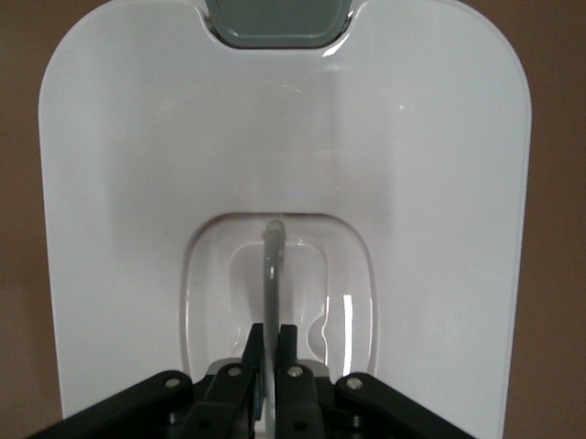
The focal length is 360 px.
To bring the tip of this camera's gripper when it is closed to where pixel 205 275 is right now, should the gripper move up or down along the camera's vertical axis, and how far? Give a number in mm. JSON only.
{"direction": "up", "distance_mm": 36}

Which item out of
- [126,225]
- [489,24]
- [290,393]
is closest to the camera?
[290,393]

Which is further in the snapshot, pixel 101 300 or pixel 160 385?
pixel 101 300

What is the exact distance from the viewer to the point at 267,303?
159mm

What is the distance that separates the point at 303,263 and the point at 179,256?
2.41 inches

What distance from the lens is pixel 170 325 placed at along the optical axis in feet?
0.592

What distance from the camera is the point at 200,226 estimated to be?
0.172 meters

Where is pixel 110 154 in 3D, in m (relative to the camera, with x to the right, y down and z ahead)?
(-0.088, -0.033, 0.167)

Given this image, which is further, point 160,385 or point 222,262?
point 222,262

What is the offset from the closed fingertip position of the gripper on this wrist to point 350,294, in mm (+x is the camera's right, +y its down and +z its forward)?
(37, -28, 8)

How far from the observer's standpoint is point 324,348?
7.03 inches

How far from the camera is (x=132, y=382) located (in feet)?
0.616

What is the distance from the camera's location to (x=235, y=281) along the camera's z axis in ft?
0.575

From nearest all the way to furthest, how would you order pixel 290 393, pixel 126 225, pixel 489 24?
pixel 290 393, pixel 489 24, pixel 126 225

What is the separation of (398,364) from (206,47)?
17.4 centimetres

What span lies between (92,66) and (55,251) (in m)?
0.092

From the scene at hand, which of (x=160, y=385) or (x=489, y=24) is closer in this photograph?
(x=160, y=385)

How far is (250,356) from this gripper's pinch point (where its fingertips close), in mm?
35

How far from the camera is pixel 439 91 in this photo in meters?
0.154

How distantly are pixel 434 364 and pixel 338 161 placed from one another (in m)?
0.110

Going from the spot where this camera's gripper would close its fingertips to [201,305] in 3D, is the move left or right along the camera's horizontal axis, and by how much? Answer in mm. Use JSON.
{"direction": "left", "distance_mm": 37}

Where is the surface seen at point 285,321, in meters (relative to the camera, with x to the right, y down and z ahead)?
(-0.005, 0.049, 0.178)

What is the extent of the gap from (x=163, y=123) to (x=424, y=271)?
0.140 meters

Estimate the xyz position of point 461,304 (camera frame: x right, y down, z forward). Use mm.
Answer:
(79, 39, 169)

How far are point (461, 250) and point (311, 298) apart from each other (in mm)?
74

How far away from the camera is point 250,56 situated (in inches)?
6.08

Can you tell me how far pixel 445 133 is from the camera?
0.157 metres
